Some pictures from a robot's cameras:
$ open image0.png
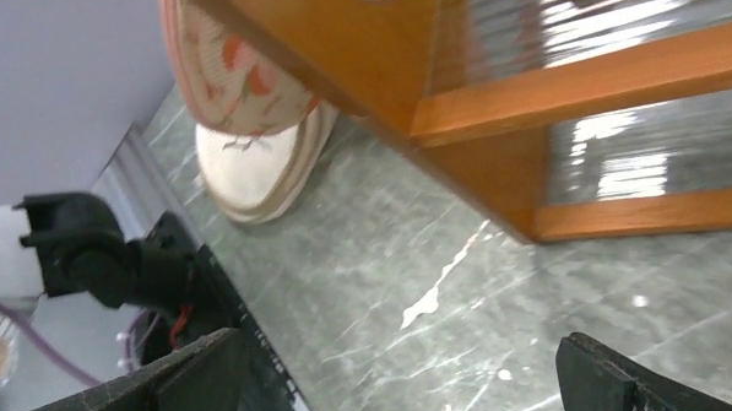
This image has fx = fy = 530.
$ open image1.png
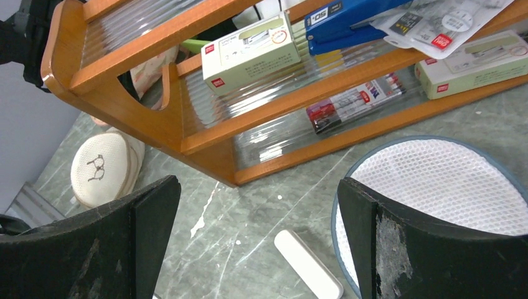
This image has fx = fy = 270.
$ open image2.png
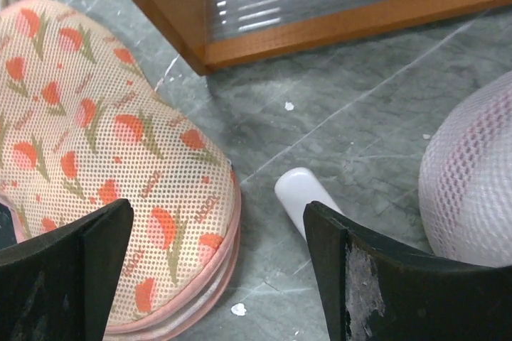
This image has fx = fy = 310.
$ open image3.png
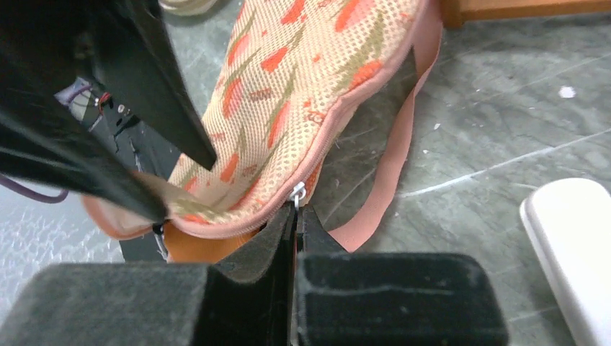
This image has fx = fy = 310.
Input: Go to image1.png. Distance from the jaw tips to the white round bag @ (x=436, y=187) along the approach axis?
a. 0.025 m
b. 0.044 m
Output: b
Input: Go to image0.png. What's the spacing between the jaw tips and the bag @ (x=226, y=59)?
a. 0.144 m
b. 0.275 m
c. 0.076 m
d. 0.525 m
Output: b
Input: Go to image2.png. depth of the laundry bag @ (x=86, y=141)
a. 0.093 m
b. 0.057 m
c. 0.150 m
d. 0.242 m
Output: d
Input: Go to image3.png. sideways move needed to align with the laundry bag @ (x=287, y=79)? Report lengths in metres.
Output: 0.008 m to the left
